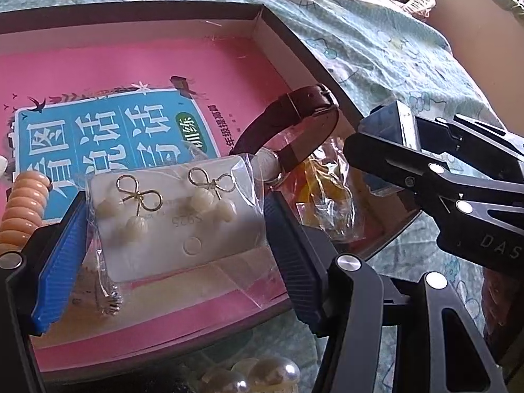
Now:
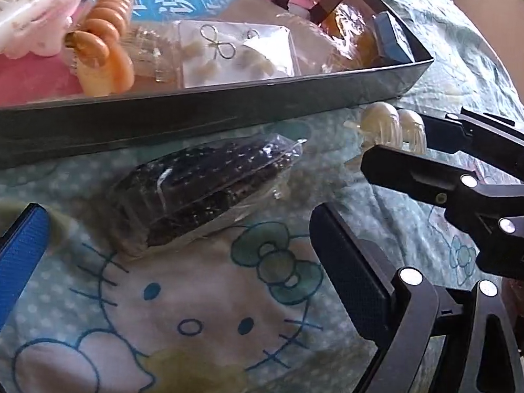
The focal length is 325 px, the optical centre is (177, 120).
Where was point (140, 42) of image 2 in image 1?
hidden
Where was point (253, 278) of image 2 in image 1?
out of view
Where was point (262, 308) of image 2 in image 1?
out of view
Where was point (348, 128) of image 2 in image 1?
hidden
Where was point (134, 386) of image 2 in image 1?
out of view
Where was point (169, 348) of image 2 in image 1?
out of view
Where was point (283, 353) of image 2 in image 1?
out of view
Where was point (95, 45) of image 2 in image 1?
out of view
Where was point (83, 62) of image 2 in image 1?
out of view
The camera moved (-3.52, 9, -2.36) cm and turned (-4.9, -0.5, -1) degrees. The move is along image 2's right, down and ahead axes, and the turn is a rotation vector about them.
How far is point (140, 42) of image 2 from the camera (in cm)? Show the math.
In image 1: hidden, so can't triangulate
Depth ≈ 14.9 cm
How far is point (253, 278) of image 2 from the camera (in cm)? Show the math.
In image 1: out of view, so can't triangulate
Depth ≈ 12.0 cm
